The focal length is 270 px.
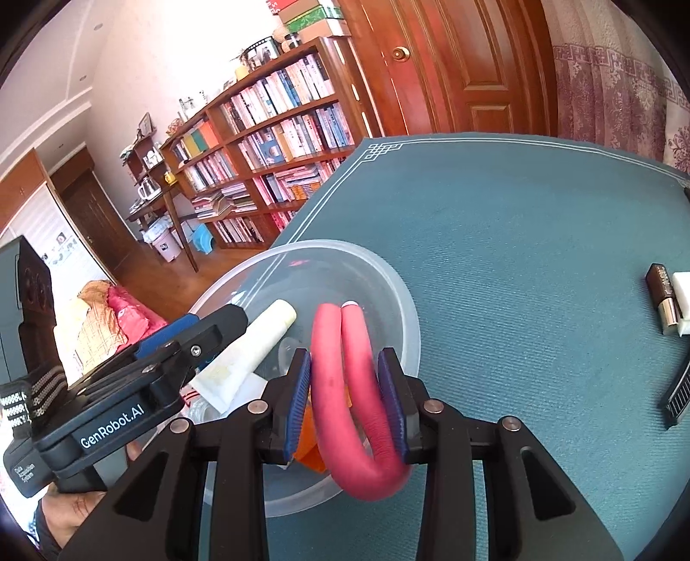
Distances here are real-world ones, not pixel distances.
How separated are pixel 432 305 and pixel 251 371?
0.140m

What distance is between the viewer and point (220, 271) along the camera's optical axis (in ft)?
6.240

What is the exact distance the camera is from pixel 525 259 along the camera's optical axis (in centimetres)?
17.9

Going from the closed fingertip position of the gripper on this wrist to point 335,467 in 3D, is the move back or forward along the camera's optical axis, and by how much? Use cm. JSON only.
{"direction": "back", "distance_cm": 4.9}

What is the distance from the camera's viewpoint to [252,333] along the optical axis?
0.186 meters

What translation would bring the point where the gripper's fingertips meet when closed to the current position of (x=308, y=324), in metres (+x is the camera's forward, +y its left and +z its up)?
(0.086, 0.027, 0.007)

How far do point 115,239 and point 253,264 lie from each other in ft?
16.210

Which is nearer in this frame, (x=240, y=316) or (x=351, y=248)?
(x=240, y=316)

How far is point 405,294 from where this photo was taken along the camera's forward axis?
0.161 meters

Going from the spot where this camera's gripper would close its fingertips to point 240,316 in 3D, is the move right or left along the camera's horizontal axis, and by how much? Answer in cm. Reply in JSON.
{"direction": "left", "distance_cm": 5.6}

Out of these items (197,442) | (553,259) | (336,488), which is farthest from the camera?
(553,259)

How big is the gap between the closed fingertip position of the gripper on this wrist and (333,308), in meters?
0.028

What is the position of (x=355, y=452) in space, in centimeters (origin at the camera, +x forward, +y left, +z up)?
(8.3, -0.5, -5.9)

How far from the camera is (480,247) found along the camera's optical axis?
20.7 centimetres

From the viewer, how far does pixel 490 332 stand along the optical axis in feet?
0.511

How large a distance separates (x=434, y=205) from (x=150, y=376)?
0.288 metres

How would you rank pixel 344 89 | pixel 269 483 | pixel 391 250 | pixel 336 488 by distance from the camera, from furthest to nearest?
1. pixel 344 89
2. pixel 391 250
3. pixel 269 483
4. pixel 336 488

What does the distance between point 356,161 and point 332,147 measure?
2.588 feet

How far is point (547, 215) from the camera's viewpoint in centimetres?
19.7

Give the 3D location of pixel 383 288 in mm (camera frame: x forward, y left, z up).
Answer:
(176, -29, -1)

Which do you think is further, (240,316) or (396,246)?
(396,246)

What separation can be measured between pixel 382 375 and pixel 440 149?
1.308 ft

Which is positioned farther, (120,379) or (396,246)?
(396,246)

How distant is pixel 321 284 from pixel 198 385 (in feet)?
0.438

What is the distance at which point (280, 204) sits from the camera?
1.513 meters

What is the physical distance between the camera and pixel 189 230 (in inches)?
90.67

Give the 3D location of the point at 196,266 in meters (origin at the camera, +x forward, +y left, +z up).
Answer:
(2.060, 1.259, 0.189)
